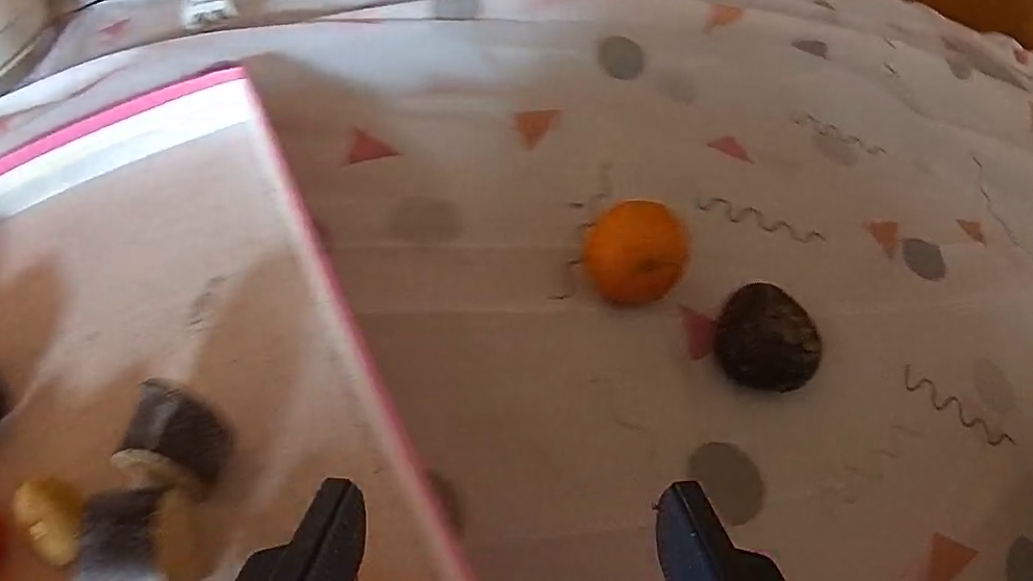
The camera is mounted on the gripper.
Q: Let me know whether the orange at column 637, row 244 exceeds 2 centimetres in width.
A: Yes
